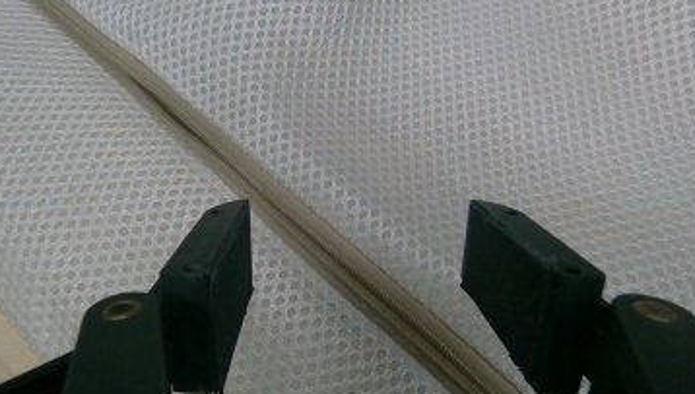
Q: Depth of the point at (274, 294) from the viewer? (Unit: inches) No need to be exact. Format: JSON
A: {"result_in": 5}
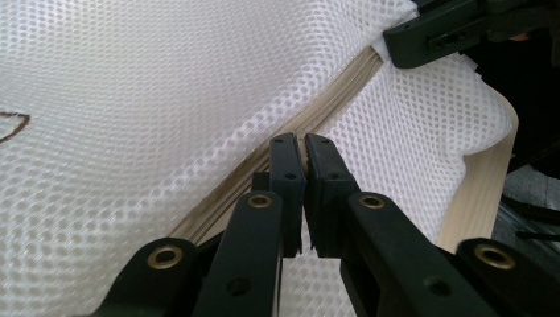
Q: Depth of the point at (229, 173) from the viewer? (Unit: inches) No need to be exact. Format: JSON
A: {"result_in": 4}
